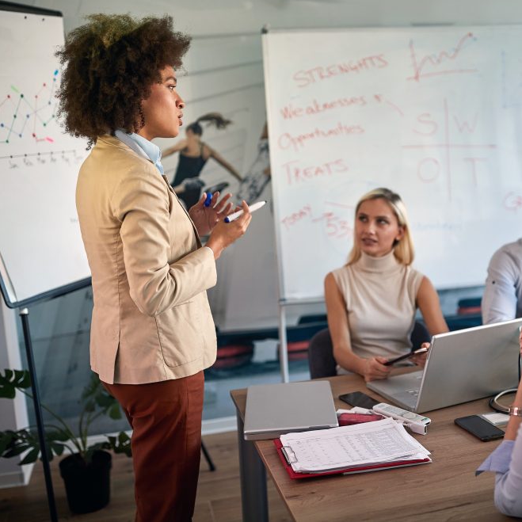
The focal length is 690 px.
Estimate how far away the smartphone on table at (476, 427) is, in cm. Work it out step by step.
Edges: (454, 421), (504, 434)
True span across the view: about 11.5 cm
Span in the image = sqrt((504 - 454)^2 + (434 - 421)^2) = 52 px
Depth = focal length * true span / span in the image = 690 * 11.5 / 52 = 152.6 cm
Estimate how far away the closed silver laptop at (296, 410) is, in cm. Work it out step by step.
Edges: (244, 414), (335, 405)
True span across the view: about 21.5 cm
Span in the image = sqrt((335 - 244)^2 + (414 - 405)^2) = 91 px
Depth = focal length * true span / span in the image = 690 * 21.5 / 91 = 163.0 cm
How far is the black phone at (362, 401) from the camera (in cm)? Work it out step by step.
Edges: (338, 399), (380, 402)
True span across the view: about 10.6 cm
Span in the image = sqrt((380 - 338)^2 + (402 - 399)^2) = 42 px
Depth = focal length * true span / span in the image = 690 * 10.6 / 42 = 174.1 cm
